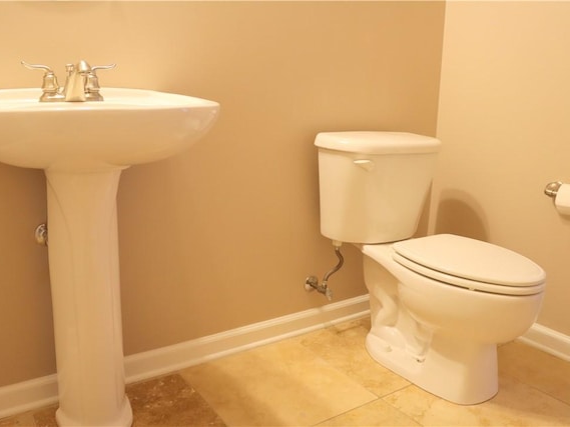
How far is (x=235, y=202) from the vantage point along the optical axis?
167 centimetres

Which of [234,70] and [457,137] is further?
[457,137]

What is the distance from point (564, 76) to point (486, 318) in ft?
2.85

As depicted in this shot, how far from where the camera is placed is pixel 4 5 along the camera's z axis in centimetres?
122

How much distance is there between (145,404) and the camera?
148cm

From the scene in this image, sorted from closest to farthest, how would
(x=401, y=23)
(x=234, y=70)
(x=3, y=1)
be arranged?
(x=3, y=1) < (x=234, y=70) < (x=401, y=23)

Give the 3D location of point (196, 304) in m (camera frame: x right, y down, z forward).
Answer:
(-0.28, 0.29, 1.67)

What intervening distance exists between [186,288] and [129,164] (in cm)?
62

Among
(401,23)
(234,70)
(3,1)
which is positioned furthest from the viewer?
(401,23)

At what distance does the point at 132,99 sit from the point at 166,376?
840 mm

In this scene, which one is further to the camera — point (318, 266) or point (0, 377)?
point (318, 266)

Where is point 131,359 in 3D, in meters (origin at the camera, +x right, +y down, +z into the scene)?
(-0.46, 0.44, 1.57)

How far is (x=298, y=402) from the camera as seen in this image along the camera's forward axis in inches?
59.4

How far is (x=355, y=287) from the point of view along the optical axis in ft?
6.70

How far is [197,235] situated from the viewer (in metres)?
1.62

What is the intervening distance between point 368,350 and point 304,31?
3.55 feet

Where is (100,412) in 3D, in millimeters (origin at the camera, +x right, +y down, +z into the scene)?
(-457, 494, 1302)

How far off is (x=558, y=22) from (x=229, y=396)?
1.55 metres

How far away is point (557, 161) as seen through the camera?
173 cm

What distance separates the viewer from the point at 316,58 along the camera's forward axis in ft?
5.70

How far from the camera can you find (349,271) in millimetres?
2011

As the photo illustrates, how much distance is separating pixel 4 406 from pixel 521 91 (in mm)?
1864

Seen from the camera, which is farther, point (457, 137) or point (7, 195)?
point (457, 137)
